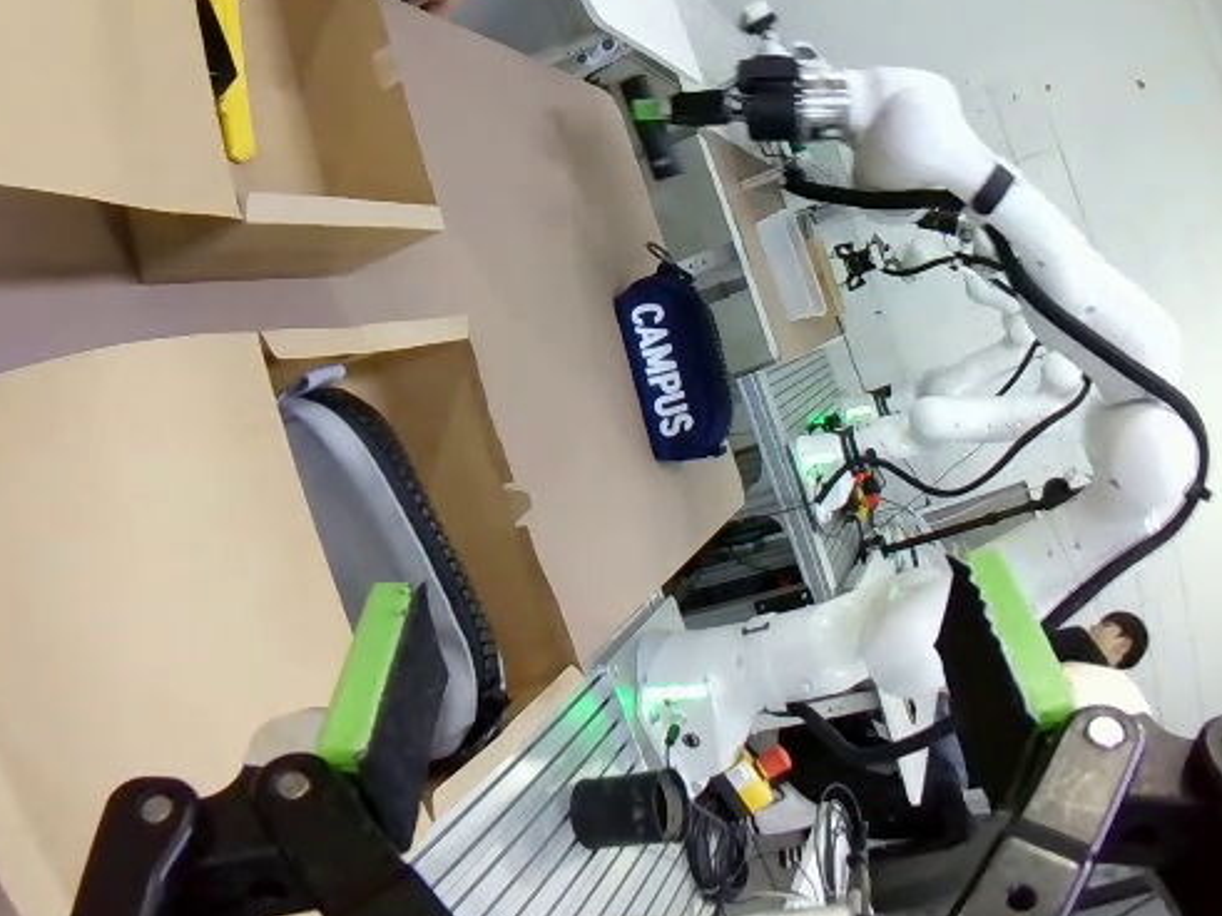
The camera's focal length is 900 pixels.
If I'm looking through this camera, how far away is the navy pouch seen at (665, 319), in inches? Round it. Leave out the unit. 40
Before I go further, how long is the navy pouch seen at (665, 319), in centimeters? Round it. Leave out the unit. 21
